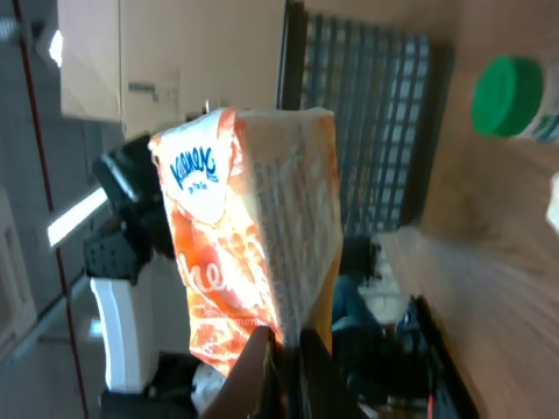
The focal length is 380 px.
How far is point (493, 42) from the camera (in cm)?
47.7
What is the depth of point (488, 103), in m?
0.317
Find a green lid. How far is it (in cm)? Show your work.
Pixel: (508, 97)
Edge pixels: (499, 135), (515, 57)
Size in pixels = √((515 − 499)² + (135 − 57)²) = 80 px
Physical size ≈ 6.0 cm
Distance = focal length × physical size ÷ size in pixels = 380 × 6.0 ÷ 80 = 28.5 cm
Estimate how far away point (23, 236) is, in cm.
317.5
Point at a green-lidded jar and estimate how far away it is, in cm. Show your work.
Pixel: (536, 98)
Edge pixels: (532, 138), (543, 62)
Size in pixels = √((543 − 532)² + (138 − 62)²) = 77 px
Physical size ≈ 5.8 cm
Distance = focal length × physical size ÷ size in pixels = 380 × 5.8 ÷ 77 = 28.6 cm
